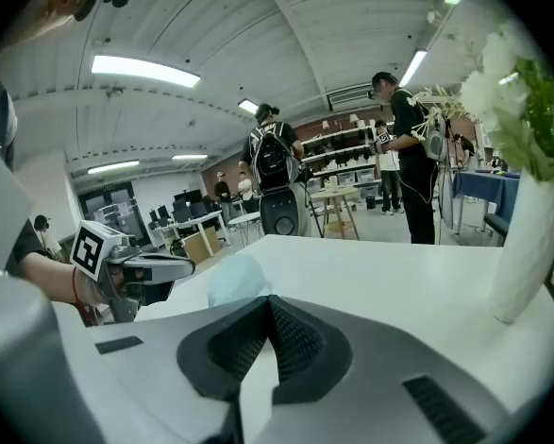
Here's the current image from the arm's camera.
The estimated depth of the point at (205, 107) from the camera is 2.195 metres.
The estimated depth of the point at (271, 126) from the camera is 1.111 metres.
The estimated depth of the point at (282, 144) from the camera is 1.017 metres.
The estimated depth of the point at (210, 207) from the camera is 2.895 metres.
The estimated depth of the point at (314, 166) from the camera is 3.693 metres.
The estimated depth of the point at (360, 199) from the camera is 3.264 metres.
